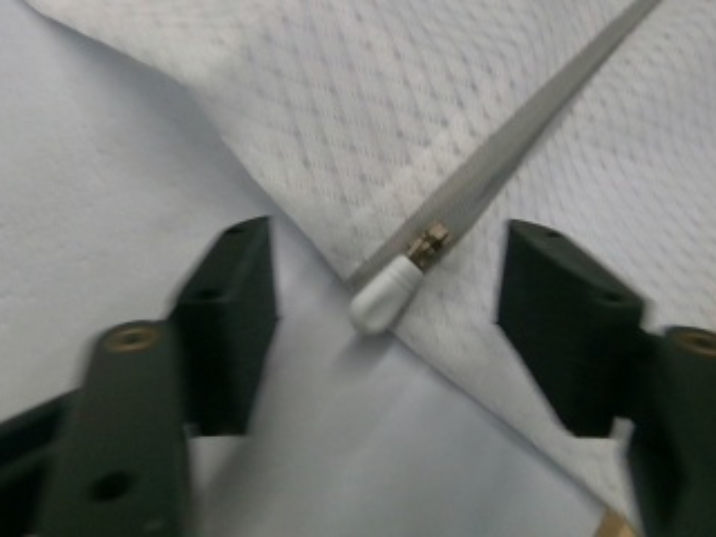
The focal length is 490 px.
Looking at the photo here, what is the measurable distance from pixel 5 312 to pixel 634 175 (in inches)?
7.12

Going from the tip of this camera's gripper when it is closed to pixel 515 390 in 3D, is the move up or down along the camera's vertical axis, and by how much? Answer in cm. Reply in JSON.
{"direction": "down", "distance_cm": 2.4}

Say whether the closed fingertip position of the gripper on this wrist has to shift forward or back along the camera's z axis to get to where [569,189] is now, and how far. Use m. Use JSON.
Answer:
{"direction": "forward", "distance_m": 0.036}

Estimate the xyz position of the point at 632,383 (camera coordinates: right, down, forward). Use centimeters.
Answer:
(4.2, 1.8, 7.4)

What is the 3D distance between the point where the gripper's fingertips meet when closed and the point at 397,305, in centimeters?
0.7

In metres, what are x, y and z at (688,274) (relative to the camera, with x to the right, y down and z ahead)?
(0.100, 0.002, 0.146)

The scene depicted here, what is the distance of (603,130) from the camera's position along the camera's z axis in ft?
0.520

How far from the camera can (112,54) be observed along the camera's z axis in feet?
0.473

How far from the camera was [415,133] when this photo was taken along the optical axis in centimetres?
14.0

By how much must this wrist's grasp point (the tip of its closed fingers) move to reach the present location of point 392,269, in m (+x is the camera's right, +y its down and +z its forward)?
(-0.001, -0.006, 0.007)

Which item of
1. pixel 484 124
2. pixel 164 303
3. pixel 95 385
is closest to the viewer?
pixel 95 385

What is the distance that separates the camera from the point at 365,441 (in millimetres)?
114

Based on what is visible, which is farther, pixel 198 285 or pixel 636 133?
pixel 636 133

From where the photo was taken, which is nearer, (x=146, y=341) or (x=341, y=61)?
(x=146, y=341)

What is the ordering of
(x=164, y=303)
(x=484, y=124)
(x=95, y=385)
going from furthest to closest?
(x=484, y=124) > (x=164, y=303) > (x=95, y=385)

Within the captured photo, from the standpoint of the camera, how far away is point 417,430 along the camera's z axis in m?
0.117

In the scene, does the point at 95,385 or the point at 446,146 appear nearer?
the point at 95,385

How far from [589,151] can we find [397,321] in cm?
8.7

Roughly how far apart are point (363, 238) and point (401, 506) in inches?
2.57

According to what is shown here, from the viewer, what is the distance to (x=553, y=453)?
11.7cm

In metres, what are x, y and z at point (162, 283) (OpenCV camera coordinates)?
(-0.049, 0.004, 0.120)

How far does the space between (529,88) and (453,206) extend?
50 millimetres

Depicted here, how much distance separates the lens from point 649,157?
159 mm

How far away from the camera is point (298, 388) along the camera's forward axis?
11.6cm

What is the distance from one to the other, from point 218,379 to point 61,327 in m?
0.059

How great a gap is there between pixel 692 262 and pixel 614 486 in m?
0.075

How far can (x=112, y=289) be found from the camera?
117 millimetres
